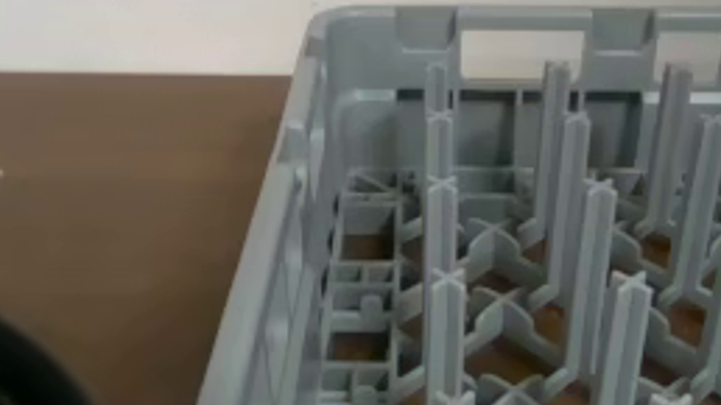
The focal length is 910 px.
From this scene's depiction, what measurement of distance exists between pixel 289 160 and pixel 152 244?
0.553ft

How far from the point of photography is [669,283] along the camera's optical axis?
0.394 meters

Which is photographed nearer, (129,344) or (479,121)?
(129,344)

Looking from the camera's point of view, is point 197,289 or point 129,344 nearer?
point 129,344

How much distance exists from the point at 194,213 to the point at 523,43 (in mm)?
206

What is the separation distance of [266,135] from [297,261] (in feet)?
0.876

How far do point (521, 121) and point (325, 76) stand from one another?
0.402 feet

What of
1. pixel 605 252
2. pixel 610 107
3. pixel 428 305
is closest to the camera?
pixel 428 305

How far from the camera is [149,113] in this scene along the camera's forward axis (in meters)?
0.589

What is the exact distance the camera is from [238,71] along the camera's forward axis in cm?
63.8

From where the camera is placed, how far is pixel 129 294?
1.384ft

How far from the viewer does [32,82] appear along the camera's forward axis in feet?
2.074

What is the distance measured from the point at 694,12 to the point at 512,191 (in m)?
0.126

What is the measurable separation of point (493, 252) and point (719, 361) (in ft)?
0.365

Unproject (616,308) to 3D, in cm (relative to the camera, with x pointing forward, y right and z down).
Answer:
(26.1, 7.4, 3.1)

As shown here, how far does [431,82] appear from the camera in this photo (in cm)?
44.2

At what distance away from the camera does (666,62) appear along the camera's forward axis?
18.32 inches

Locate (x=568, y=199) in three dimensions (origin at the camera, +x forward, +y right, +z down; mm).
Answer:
(370, 86, -1)

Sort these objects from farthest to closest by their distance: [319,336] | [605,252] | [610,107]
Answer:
[610,107], [319,336], [605,252]

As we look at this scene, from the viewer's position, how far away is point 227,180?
0.512m

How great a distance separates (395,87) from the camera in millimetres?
455

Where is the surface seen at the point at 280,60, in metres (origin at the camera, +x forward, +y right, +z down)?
(0.632, -0.055, -0.099)

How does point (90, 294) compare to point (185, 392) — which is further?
point (90, 294)
